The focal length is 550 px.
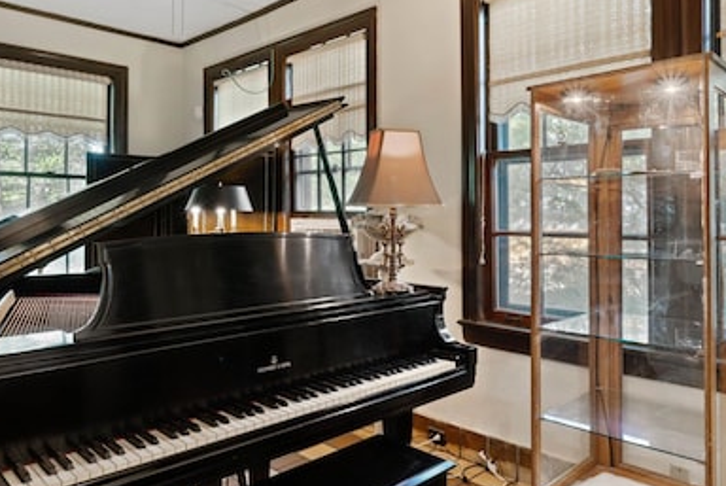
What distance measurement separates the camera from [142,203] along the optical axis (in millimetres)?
1697

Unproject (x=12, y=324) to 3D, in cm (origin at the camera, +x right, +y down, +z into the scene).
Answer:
(-121, 28, 217)

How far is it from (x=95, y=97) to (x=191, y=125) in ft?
2.64

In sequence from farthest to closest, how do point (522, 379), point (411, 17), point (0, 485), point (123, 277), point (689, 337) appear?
point (411, 17), point (522, 379), point (689, 337), point (123, 277), point (0, 485)

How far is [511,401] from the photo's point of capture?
282 cm

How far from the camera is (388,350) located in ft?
6.87

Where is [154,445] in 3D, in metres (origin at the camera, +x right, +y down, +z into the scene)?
(-0.49, 0.49, 1.46)

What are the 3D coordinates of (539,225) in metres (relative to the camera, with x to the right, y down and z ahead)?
(0.71, -0.07, 2.11)

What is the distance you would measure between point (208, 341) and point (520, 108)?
6.35 feet

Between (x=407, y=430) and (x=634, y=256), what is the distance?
1140 mm

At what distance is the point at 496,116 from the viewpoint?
2840mm

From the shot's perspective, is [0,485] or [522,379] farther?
[522,379]

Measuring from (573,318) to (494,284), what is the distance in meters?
0.71

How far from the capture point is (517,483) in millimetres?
2698

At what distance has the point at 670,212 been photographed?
1969mm

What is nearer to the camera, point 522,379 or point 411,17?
point 522,379

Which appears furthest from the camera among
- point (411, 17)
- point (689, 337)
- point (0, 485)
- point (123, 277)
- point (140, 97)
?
point (140, 97)

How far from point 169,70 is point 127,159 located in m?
1.12

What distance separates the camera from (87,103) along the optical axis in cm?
519

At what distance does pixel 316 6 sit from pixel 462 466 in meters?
3.18

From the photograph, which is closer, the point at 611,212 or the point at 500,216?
the point at 611,212

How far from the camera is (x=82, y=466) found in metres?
1.36

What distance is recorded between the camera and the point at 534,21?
2642 mm
